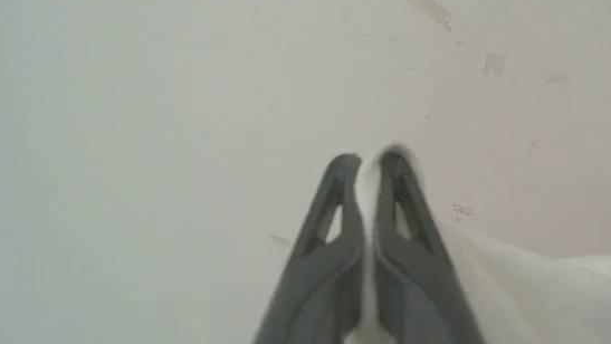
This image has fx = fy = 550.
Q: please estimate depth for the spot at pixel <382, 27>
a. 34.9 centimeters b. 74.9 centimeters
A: a. 34.9 centimeters
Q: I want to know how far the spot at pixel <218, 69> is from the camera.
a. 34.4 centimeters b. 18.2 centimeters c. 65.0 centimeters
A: a. 34.4 centimeters
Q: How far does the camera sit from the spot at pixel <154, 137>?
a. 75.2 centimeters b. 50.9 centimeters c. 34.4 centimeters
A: c. 34.4 centimeters
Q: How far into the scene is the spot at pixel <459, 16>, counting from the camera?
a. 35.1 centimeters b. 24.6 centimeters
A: a. 35.1 centimeters
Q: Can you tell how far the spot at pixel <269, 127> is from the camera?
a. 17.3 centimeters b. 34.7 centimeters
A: b. 34.7 centimeters
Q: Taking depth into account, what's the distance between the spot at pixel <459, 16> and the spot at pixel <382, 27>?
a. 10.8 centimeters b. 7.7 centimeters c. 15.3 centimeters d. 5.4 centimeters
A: d. 5.4 centimeters
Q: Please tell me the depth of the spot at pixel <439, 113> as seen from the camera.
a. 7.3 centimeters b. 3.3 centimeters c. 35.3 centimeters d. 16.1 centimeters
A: c. 35.3 centimeters
